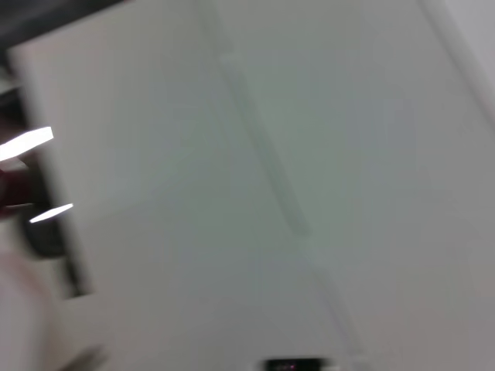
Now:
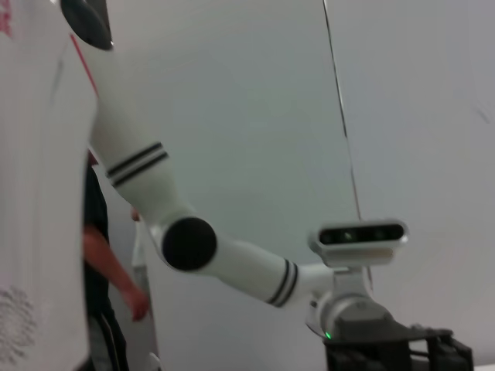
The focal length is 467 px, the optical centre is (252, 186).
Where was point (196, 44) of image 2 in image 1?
[162, 196]
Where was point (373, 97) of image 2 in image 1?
[339, 203]
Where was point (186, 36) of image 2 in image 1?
[151, 192]
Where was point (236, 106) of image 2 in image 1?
[212, 244]
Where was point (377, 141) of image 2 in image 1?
[356, 244]
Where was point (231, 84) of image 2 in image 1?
[203, 225]
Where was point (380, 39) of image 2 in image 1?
[329, 150]
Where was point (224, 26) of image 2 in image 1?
[184, 174]
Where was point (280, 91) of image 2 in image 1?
[251, 219]
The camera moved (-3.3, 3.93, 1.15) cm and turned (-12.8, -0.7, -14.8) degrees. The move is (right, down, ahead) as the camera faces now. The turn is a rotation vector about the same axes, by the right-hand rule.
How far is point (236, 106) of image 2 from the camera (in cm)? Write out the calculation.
In image 1: (212, 244)
Lens distortion: small
Without the rotation = (212, 244) rotated by (12.8, 0.7, 14.8) degrees = (218, 129)
Shift in y = 129 - 106 = 23 px
Pixels from centre = 129 - 186 = -57 px
Depth = (focal length × move down - pixels from centre × move ahead) / shift = (467 × 3.93 - (-57) × 1.15) / 23 = (1835.31 - (-65.55)) / 23 = 1900.86 / 23 = 82.6 cm
